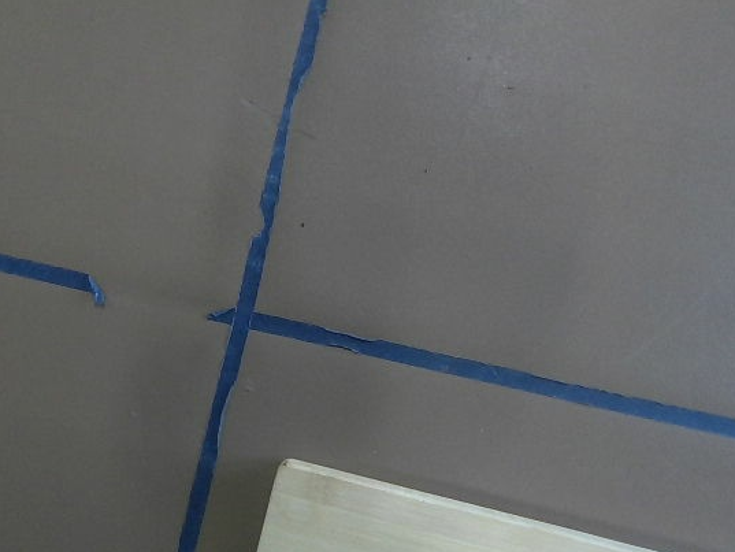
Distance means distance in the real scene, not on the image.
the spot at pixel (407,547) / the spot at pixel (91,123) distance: 29 centimetres
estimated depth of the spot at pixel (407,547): 32 centimetres
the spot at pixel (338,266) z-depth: 35 centimetres
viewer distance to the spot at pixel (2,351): 35 centimetres
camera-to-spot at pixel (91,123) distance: 36 centimetres
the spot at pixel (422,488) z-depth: 34 centimetres
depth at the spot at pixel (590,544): 32 centimetres
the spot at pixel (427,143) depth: 36 centimetres
